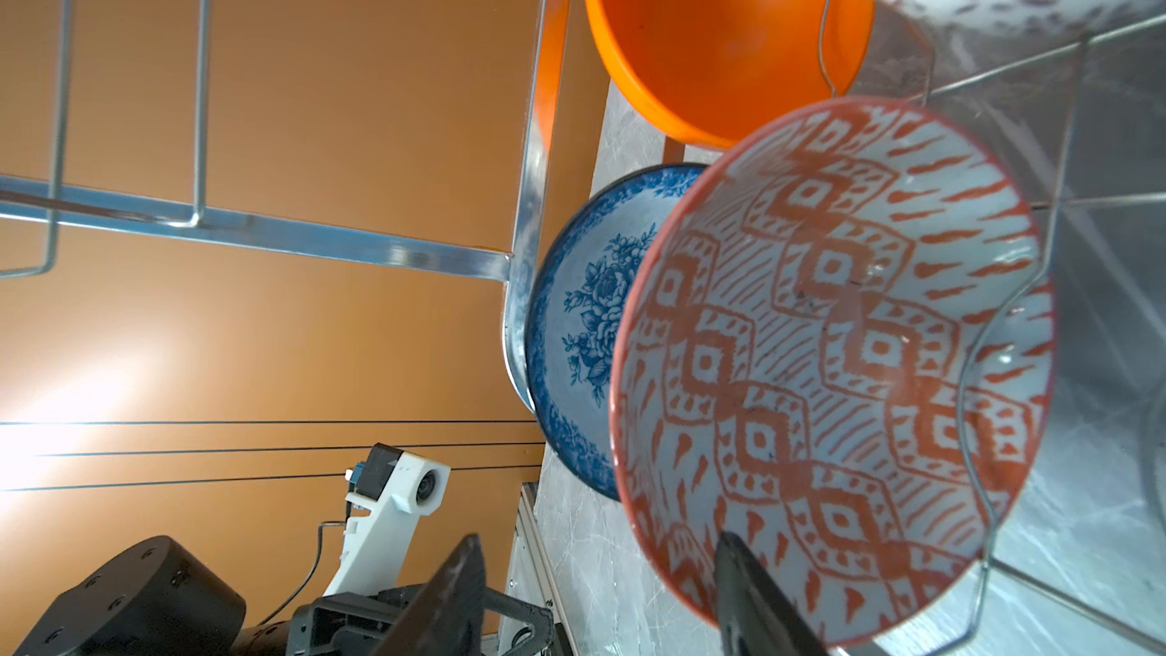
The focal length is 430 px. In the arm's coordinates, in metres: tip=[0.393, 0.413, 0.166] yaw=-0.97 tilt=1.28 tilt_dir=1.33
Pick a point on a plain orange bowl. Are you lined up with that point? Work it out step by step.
Plain orange bowl: at (704, 14)
Where the gripper would land, going straight down: (797, 536)
Gap right in the image ≈ -0.002 m
Gap up in the image ≈ 0.179 m
Image right, in the arm's axes = (cos(yaw), sin(yaw)) = (cos(-0.97), sin(-0.97)) = (0.565, -0.825)
Image up, in the arm's axes = (-sin(yaw), cos(yaw)) = (0.825, 0.565)
Move = gap right × image right + gap up × image up = -0.002 × (0.565, -0.825) + 0.179 × (0.825, 0.565) = (0.147, 0.103) m
Target = tip + move = (0.393, 0.413) + (0.147, 0.103) = (0.540, 0.516) m
Distance to move = √(0.147² + 0.103²) = 0.179 m
Lined up (within 0.02 m)? 0.179 ≥ 0.02, so no
